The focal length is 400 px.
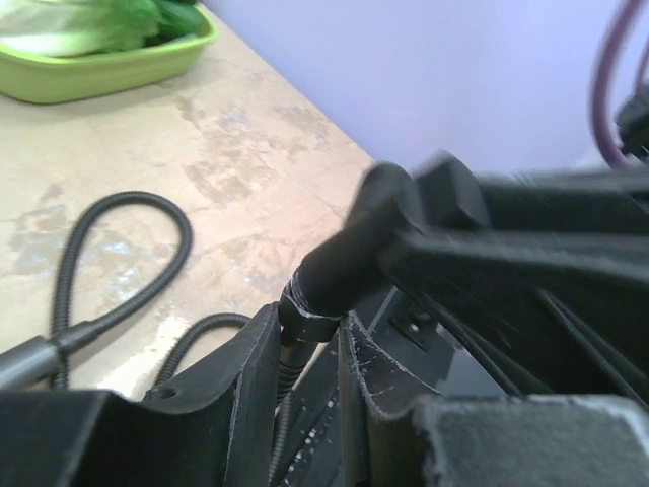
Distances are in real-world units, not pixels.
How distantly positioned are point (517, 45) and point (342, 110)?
1.163 feet

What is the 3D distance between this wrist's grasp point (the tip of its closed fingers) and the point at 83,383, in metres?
0.29

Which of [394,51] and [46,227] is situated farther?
[394,51]

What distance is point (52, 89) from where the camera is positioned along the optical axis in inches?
17.69

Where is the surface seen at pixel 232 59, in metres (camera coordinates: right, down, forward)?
(-0.190, -0.363, 0.761)

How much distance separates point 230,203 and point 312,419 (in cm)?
29.5

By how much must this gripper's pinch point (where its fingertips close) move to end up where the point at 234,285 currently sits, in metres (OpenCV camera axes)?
(-0.105, 0.021, 0.316)

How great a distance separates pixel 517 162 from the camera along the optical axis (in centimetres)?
74.0

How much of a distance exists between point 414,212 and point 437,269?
0.057 ft

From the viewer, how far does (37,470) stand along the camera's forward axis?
1.16 inches

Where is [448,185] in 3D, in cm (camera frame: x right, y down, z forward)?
(3.0, -1.6, 10.0)

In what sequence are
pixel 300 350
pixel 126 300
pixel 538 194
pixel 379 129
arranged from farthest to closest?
1. pixel 379 129
2. pixel 126 300
3. pixel 300 350
4. pixel 538 194

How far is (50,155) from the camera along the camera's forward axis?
436 millimetres

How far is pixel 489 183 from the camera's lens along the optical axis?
112 millimetres

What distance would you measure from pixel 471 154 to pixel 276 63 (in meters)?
0.47

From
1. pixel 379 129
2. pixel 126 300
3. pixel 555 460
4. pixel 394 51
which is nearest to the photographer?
pixel 555 460

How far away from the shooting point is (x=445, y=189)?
0.329 feet

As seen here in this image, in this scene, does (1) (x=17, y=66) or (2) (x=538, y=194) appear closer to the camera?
(2) (x=538, y=194)

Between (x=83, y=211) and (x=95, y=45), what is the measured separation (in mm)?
188

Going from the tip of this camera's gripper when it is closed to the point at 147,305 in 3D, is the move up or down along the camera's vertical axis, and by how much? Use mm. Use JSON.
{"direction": "down", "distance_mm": 35}

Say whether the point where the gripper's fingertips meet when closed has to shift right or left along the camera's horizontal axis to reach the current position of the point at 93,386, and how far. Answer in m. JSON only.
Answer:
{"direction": "left", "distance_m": 0.193}

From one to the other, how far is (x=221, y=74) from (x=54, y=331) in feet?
1.76

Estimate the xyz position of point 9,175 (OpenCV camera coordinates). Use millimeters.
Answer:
(-328, -73, 399)

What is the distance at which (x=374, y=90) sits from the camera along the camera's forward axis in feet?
2.65

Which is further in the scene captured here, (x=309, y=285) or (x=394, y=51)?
(x=394, y=51)

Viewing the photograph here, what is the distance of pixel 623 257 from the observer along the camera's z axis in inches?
3.32

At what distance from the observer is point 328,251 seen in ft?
0.41
